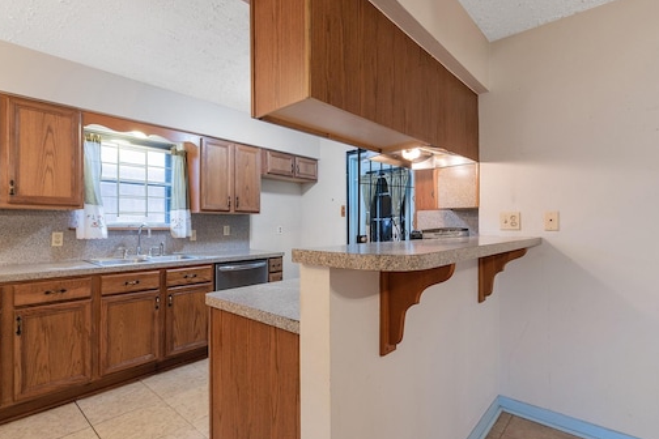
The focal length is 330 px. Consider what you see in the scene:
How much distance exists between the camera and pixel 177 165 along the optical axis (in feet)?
10.5

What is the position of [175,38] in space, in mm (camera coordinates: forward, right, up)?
(2171, -1049, 1234)

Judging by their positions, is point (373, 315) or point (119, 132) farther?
point (119, 132)

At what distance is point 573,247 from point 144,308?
9.94 feet

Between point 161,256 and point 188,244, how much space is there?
0.36 metres

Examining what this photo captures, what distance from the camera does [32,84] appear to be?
225 centimetres

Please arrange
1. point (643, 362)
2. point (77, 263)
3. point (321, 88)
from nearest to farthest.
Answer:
point (321, 88) → point (643, 362) → point (77, 263)

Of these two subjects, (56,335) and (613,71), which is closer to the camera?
(613,71)

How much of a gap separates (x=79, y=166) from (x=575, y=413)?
12.3 ft

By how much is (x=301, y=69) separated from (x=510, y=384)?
2308 mm

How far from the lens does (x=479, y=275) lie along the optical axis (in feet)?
6.33

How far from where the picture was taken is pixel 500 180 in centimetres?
221

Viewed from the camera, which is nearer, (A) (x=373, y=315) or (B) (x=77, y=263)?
(A) (x=373, y=315)

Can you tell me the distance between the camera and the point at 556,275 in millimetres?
2015

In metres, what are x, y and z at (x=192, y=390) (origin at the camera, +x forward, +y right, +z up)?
(2.42, -1.02, -1.26)

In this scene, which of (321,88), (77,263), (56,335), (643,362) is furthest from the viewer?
(77,263)

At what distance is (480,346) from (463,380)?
1.01ft

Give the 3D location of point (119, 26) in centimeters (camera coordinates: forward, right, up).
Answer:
(203, -135, 124)

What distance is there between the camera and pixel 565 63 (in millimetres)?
1970

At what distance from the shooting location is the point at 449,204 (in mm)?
2367

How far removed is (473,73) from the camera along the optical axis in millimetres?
2006

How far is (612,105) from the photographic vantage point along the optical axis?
184 cm

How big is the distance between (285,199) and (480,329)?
9.95ft
